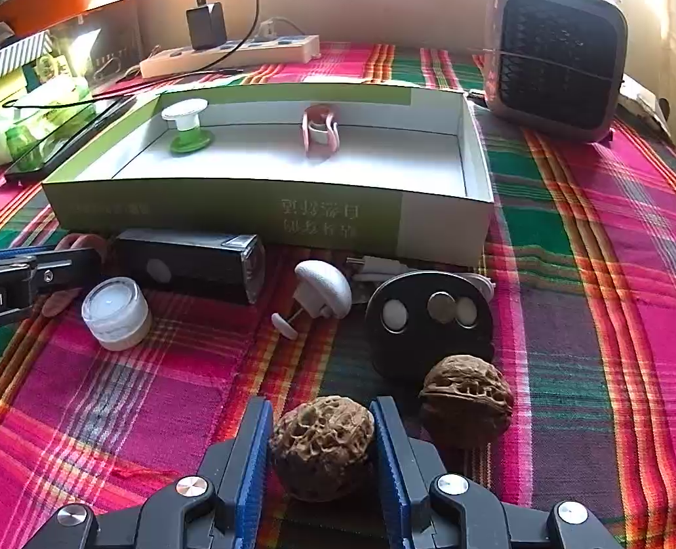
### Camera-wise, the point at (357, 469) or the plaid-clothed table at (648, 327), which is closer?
The point at (357, 469).

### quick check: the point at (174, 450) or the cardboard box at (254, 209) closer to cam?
The point at (174, 450).

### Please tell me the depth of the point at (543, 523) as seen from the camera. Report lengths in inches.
2.6 inches.

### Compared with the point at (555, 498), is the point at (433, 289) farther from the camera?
Yes.

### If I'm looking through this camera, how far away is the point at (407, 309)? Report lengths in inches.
5.3 inches.

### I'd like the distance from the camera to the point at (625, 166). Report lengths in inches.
10.5 inches.

